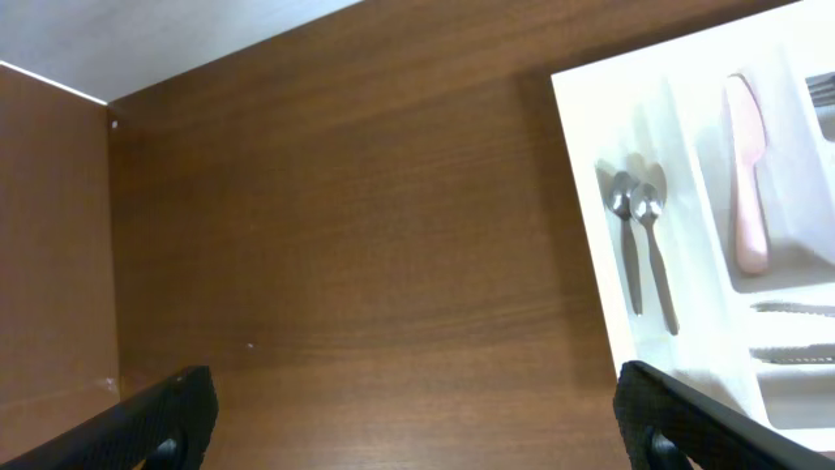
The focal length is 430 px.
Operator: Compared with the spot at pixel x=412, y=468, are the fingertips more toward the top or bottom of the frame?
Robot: Top
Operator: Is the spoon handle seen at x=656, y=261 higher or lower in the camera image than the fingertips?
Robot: Higher
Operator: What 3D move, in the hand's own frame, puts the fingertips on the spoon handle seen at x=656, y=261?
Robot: 22.1 centimeters right, 12.0 centimeters down, 26.9 centimeters forward
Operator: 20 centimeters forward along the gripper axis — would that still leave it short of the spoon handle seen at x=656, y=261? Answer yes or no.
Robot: Yes
